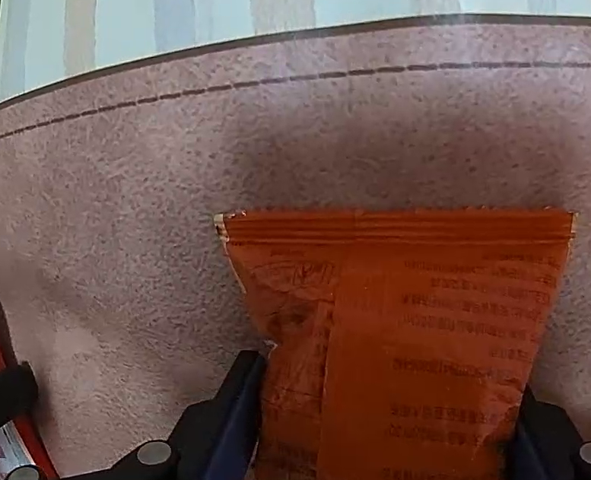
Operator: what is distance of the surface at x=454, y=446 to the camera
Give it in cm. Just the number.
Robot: 8.2
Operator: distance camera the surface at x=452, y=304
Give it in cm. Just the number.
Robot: 8.5
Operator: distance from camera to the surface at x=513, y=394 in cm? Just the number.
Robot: 8.0
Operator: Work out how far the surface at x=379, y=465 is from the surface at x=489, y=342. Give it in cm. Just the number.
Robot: 3.3
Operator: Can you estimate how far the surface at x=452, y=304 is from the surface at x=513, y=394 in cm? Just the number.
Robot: 2.2
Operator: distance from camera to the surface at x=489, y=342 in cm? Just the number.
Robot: 8.2
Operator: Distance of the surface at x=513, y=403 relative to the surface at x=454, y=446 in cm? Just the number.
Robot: 1.4
